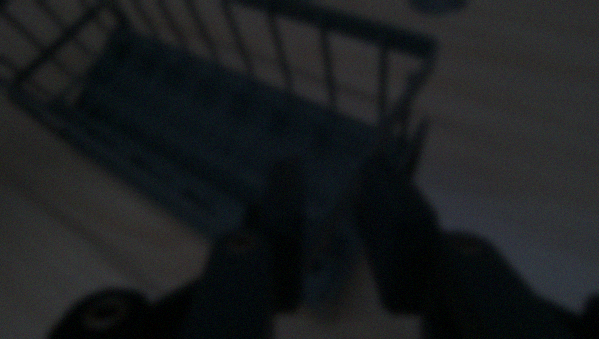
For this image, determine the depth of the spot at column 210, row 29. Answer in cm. 31.1cm
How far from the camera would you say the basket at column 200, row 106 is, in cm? 24.5cm
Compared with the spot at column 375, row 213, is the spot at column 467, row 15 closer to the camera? No
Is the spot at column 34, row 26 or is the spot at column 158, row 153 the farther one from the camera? The spot at column 34, row 26
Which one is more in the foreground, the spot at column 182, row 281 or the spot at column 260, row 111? The spot at column 182, row 281
